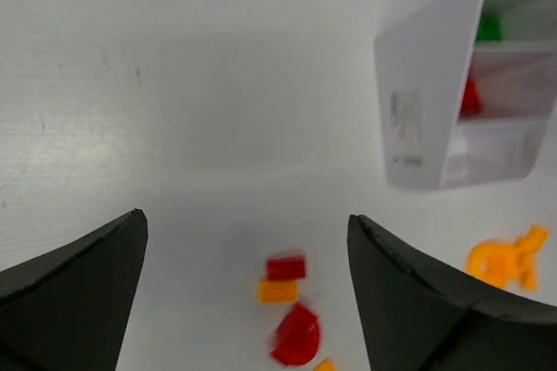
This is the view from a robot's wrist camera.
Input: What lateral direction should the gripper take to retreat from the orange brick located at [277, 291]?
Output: Left
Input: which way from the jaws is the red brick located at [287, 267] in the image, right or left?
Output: Right
